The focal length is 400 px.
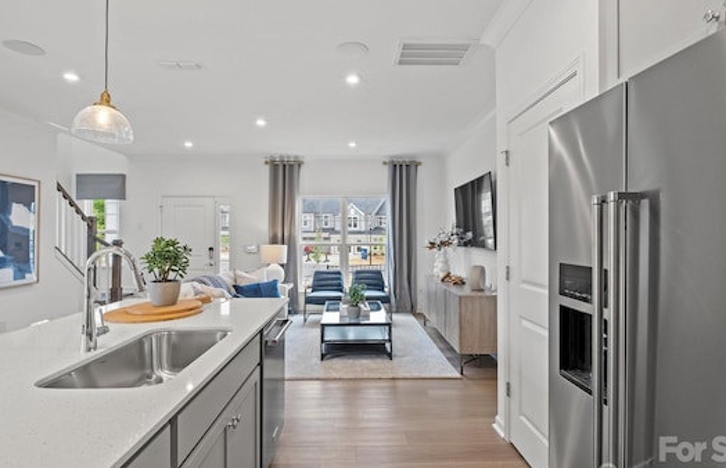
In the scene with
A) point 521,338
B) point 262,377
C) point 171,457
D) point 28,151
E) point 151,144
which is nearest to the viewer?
point 171,457

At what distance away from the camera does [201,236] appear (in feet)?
23.1

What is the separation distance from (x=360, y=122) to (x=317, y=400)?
3289 millimetres

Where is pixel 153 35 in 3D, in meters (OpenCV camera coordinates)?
(-1.49, -1.41, 2.83)

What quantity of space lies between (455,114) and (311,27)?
2479 millimetres

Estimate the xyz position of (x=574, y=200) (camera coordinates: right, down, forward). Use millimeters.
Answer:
(649, -104, 1240)

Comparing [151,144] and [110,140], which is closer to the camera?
[110,140]

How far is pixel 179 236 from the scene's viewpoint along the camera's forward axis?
6.99m

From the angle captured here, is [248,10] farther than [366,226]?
No

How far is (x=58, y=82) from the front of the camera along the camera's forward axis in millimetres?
3674

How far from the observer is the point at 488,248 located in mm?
4512

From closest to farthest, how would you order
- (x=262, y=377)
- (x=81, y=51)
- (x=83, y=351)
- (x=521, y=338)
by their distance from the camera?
1. (x=83, y=351)
2. (x=262, y=377)
3. (x=521, y=338)
4. (x=81, y=51)

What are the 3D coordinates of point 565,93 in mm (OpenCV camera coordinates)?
(996, -691, 1978)

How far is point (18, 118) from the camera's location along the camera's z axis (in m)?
4.62

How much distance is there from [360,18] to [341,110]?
74.5 inches

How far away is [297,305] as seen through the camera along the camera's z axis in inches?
274

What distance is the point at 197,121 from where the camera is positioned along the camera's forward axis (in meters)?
5.00

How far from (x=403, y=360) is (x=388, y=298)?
1.87 m

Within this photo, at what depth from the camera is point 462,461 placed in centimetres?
238

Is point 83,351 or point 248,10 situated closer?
point 83,351

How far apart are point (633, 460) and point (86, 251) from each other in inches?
267

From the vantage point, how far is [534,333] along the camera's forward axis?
7.44ft

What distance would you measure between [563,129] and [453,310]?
306 cm
